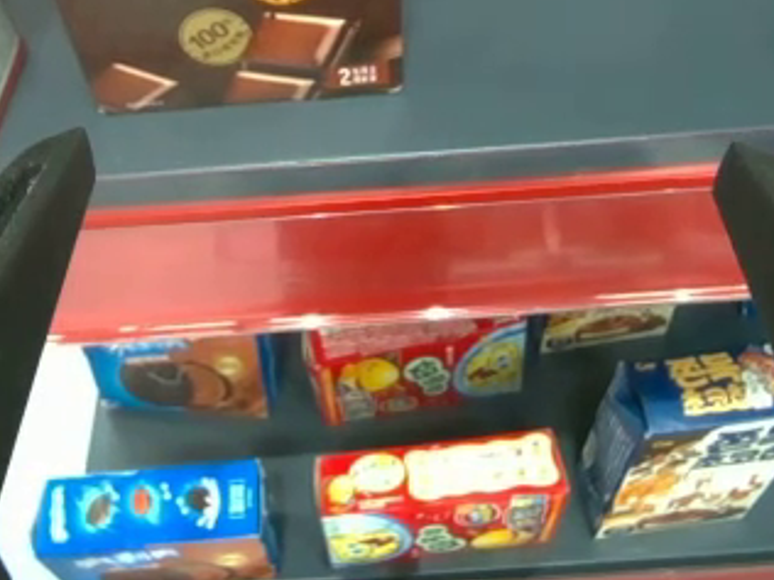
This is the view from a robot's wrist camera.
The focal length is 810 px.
- From where this photo was taken, how far away is the orange box near x=429, y=498?
Options: 92.6 cm | 394.8 cm | 191.2 cm | 44.8 cm
- 44.8 cm
- How long is it, the orange box near x=429, y=498?
Options: 14.0 cm | 30.1 cm
- 14.0 cm
